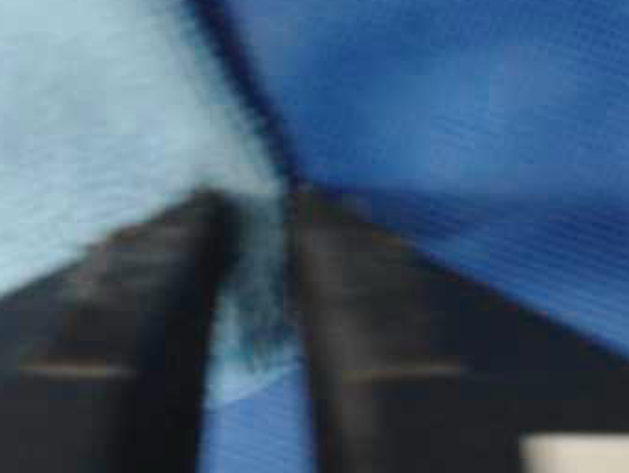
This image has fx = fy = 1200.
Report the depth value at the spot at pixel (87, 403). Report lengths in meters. It's roughly 0.084 m from the lens.
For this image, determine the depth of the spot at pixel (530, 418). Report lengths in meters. It's roughly 0.082 m from the lens.
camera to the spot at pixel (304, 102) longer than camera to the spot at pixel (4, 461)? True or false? true
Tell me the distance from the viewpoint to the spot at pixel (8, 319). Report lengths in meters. It's 0.103 m away.
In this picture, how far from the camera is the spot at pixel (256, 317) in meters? Around 0.157 m.
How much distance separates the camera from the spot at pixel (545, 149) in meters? Looks like 0.165 m.
